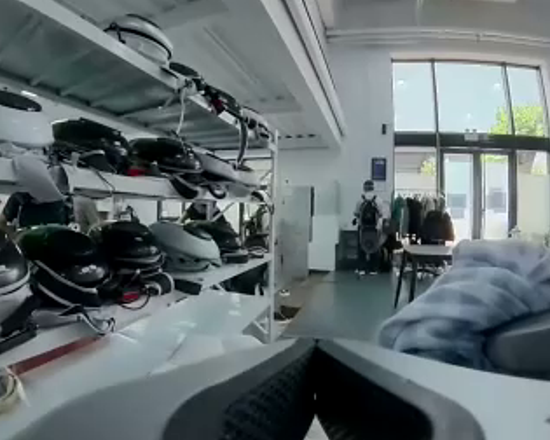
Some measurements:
The point at column 456, row 48 has a depth from the camera of 3.84 m.
The picture puts the cloth at column 479, row 294 at a depth of 0.11 m.
The picture puts the point at column 236, row 165 at a depth of 1.39 m.
In this image, the depth of the point at column 70, row 252 is roughly 0.77 m.
Between the point at column 456, row 48 and the cloth at column 479, row 294, the distance is 6.10 m.
The point at column 245, row 147 and the point at column 70, row 252 are 0.98 m apart.
Of the point at column 241, row 208 and the point at column 79, row 166, the more distant from the viewpoint is the point at column 241, row 208.
